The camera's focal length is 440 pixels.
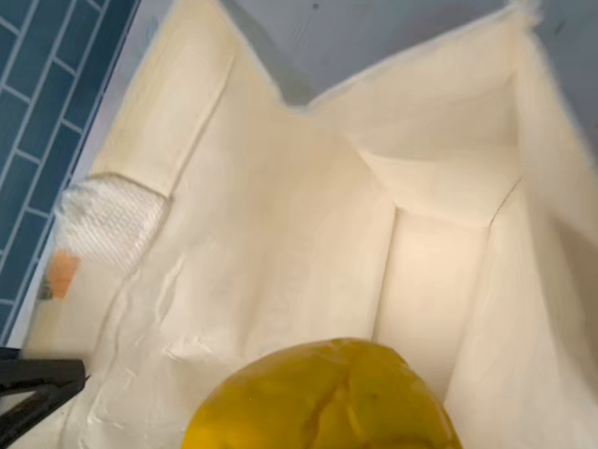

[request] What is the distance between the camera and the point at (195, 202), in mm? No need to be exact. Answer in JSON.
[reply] {"result_mm": 203}
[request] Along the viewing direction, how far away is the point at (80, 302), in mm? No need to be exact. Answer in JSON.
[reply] {"result_mm": 193}
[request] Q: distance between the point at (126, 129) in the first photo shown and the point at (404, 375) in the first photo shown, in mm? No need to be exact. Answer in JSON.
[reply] {"result_mm": 144}
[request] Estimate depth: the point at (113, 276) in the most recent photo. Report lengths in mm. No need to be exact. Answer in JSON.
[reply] {"result_mm": 195}
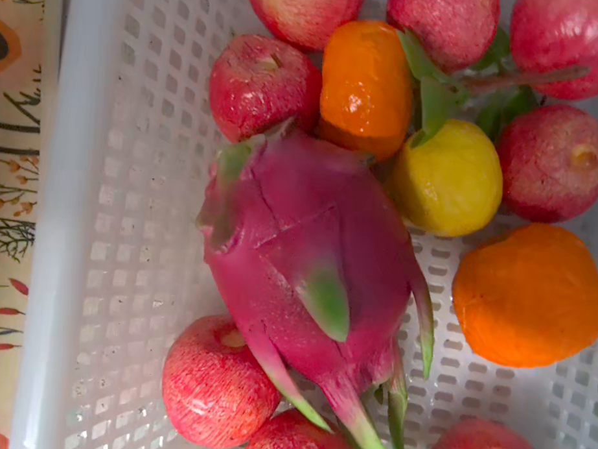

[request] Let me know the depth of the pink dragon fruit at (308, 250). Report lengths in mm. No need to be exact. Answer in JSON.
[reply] {"result_mm": 163}
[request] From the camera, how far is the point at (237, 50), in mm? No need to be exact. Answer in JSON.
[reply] {"result_mm": 213}
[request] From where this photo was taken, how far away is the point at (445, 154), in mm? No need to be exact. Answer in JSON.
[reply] {"result_mm": 198}
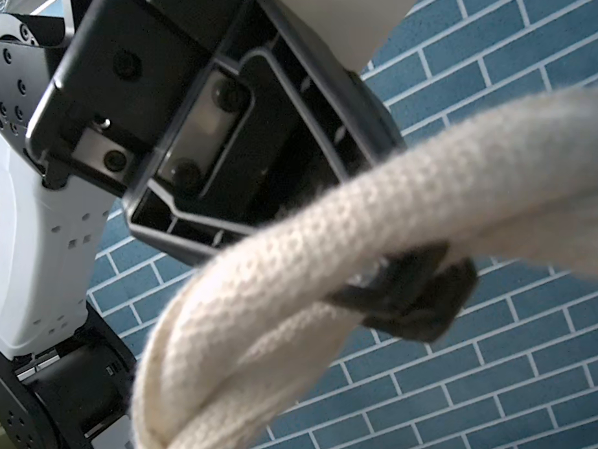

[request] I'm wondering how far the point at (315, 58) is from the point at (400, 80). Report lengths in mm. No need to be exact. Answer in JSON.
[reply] {"result_mm": 527}
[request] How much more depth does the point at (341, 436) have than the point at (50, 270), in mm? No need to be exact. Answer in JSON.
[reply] {"result_mm": 355}
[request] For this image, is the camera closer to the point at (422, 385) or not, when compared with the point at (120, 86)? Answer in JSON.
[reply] {"result": false}
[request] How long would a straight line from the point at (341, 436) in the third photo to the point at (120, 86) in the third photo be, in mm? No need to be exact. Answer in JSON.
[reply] {"result_mm": 651}
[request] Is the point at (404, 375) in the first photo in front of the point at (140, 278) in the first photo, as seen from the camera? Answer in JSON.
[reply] {"result": true}
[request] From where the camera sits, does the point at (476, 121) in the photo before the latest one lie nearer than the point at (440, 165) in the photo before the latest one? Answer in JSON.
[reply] {"result": false}
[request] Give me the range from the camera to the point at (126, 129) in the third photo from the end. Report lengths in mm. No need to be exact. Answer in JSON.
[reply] {"result_mm": 180}
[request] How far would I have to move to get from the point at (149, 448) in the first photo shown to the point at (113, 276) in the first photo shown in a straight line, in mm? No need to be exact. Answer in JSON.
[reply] {"result_mm": 95}
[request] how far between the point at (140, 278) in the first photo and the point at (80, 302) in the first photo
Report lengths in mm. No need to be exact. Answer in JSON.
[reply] {"result_mm": 26}
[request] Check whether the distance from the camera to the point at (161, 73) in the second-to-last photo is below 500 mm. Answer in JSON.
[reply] {"result": true}
